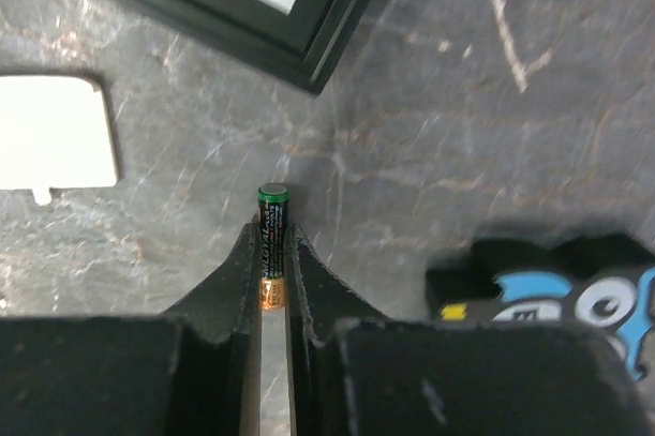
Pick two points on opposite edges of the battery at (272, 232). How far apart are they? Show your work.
Actual size ≈ 4.1 cm
Endpoints: (269, 310), (274, 183)
Size in the image = √((274 − 269)² + (310 − 183)²) = 127 px
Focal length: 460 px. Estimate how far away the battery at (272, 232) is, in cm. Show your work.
Distance from the camera = focal length × actual size ÷ size in the image = 460 × 4.1 ÷ 127 = 14.9 cm
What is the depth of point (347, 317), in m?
0.08
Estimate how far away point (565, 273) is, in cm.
13.8
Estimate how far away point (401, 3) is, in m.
0.12
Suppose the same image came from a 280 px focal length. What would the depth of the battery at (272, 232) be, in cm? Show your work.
Distance from the camera = focal length × actual size ÷ size in the image = 280 × 4.1 ÷ 127 = 9.0 cm
